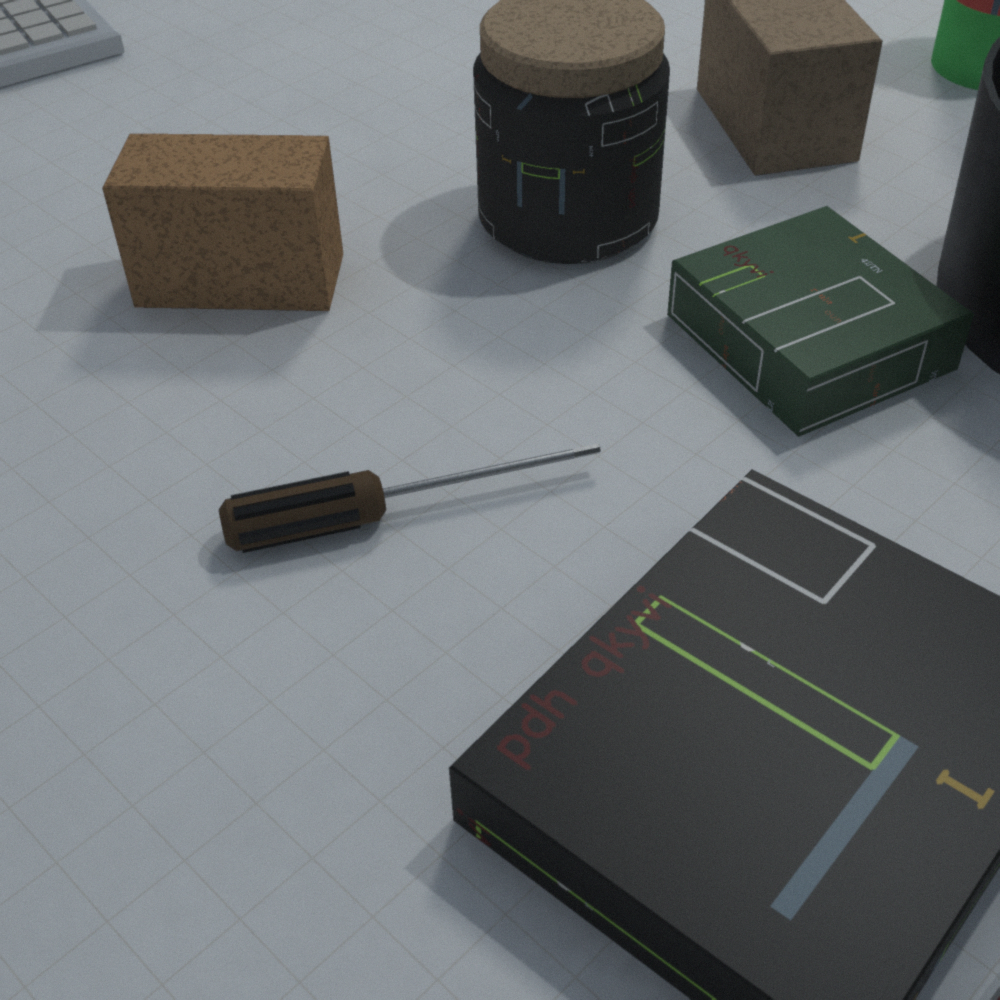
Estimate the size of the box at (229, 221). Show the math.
Real size ≈ 9.3 cm
Edges: (111, 220), (339, 223)
Size in pixels = √((339 - 111)² + (223 - 220)²) = 228 px
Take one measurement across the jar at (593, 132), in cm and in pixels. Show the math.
Real size ≈ 7.9 cm
Edges: (475, 132), (664, 132)
Size in pixels = 664 - 475 = 189 px
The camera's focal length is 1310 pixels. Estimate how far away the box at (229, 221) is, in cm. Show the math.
Depth = focal length · real size / size in pixels = 1310 · 9.3 / 228 = 53.4 cm
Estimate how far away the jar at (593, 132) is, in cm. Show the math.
Depth = focal length · real size / size in pixels = 1310 · 7.9 / 189 = 54.8 cm
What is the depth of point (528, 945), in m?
0.354
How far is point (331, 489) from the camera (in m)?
0.451
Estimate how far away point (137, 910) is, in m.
0.364
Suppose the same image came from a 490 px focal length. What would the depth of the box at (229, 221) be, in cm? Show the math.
Depth = focal length · real size / size in pixels = 490 · 9.3 / 228 = 20.0 cm
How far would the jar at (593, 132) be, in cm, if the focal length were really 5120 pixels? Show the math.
Depth = focal length · real size / size in pixels = 5120 · 7.9 / 189 = 214.0 cm
